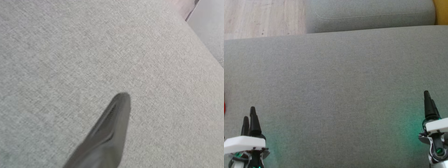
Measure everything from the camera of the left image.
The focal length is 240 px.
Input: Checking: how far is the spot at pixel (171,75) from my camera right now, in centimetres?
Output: 25.6
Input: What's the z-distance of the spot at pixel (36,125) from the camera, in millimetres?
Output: 153
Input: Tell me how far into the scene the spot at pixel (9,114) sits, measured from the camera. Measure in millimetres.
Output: 149
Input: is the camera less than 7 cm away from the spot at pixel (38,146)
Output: No
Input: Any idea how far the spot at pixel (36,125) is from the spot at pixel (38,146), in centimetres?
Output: 1.2
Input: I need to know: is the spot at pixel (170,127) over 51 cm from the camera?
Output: No
